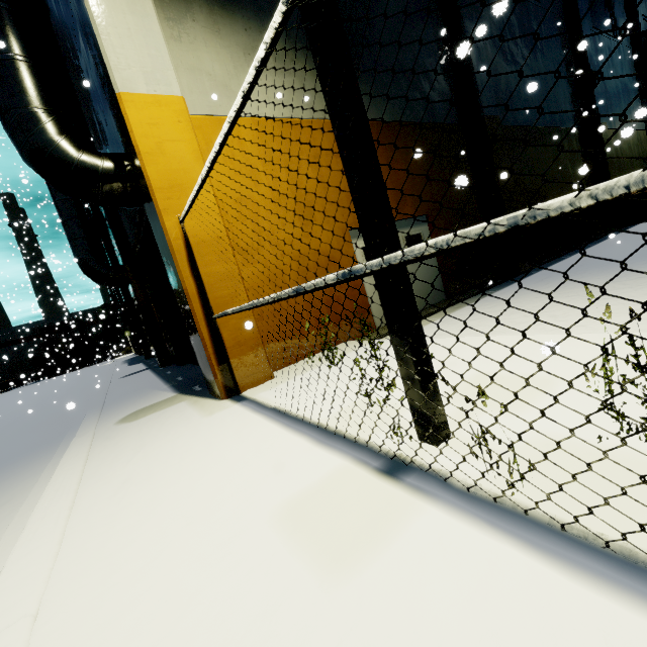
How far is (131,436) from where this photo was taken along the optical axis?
4.89 meters

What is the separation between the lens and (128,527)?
2486mm

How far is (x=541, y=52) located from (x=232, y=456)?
19.1 metres

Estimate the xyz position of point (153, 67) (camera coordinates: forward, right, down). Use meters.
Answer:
(5.08, -2.68, -4.03)

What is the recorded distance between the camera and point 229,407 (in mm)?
4840

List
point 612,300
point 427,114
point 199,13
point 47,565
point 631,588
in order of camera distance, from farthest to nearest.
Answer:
point 427,114
point 199,13
point 612,300
point 47,565
point 631,588

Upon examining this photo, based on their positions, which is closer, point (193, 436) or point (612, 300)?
point (193, 436)

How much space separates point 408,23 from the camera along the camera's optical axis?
360 inches

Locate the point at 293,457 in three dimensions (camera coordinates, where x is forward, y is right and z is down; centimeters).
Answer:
(279, -26, 115)

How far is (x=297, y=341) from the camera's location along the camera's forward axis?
22.0 feet

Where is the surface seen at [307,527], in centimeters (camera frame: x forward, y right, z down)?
(192, -9, 121)

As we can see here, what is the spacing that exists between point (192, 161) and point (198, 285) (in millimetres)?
2056

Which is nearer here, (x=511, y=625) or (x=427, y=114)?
(x=511, y=625)

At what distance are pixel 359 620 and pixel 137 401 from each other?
7728 millimetres

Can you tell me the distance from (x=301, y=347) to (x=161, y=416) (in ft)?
9.32

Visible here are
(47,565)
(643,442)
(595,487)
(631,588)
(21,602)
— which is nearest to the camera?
(631,588)

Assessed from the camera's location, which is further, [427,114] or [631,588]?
[427,114]

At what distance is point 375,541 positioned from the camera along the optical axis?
170cm

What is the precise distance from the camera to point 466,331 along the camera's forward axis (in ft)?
19.0

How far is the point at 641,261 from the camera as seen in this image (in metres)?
7.23

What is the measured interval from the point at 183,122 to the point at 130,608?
240 inches

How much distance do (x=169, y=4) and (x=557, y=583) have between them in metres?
8.83

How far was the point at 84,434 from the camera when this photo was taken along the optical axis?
19.3 feet
